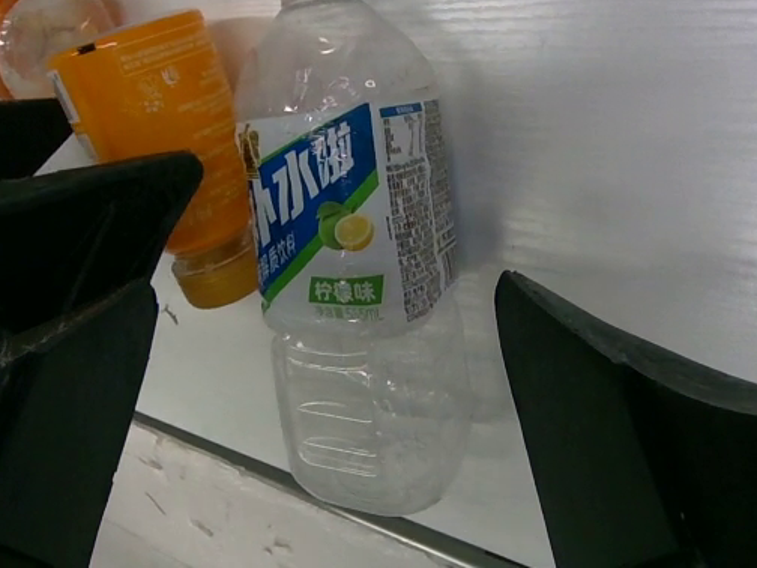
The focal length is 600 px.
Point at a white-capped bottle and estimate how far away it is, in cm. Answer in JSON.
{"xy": [337, 105], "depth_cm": 17.0}
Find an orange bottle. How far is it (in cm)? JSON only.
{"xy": [143, 90], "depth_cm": 20.7}
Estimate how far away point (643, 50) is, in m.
0.184
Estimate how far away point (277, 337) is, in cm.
20.5
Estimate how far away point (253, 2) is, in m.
0.250
